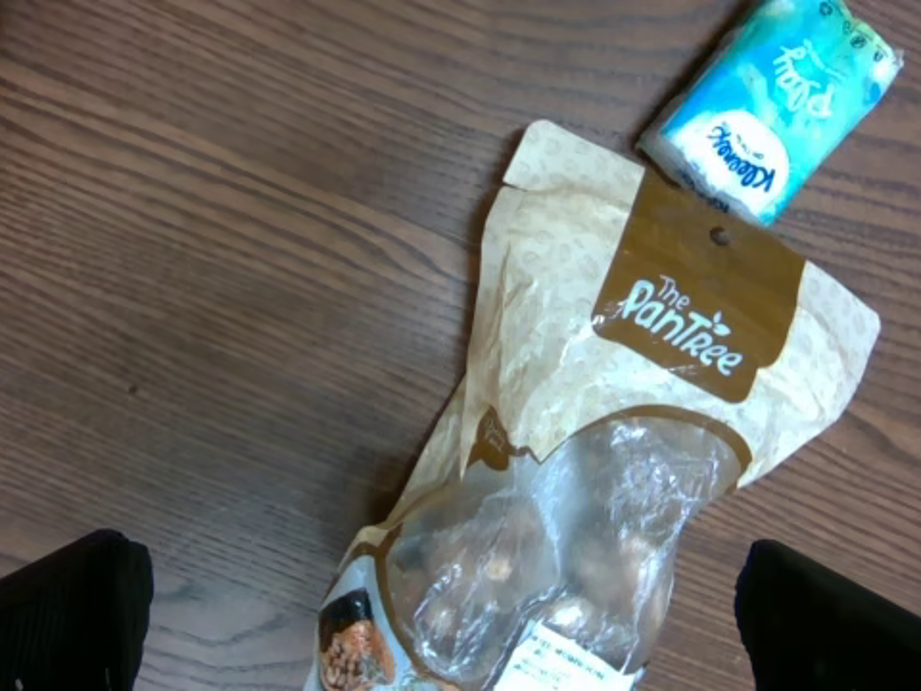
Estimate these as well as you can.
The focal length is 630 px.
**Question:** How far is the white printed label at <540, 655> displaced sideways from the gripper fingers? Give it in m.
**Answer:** Right: 0.036 metres

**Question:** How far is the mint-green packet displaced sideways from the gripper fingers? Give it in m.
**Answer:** Right: 0.120 metres

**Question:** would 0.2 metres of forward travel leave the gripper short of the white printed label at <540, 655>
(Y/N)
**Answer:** N

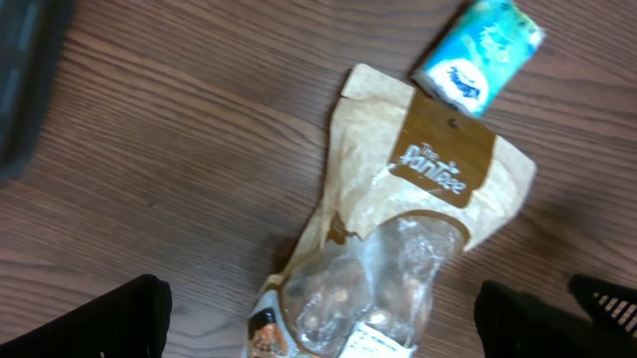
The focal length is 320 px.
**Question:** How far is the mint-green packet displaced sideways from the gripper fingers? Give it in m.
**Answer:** Right: 0.115 metres

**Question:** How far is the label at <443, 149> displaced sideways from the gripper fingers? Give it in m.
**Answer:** Right: 0.080 metres

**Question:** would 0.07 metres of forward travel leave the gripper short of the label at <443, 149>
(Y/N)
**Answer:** Y

